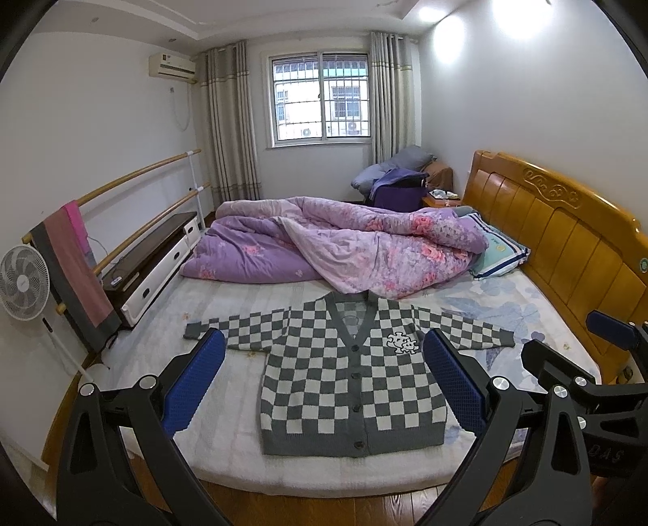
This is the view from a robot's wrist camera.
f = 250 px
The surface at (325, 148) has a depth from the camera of 3.166 meters.
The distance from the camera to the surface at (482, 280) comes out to 1.103 meters.
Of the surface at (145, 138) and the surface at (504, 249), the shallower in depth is the surface at (504, 249).
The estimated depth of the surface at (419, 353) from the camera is 0.776 meters.
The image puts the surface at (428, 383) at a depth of 0.664 meters.
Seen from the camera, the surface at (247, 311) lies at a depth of 1.024 meters.
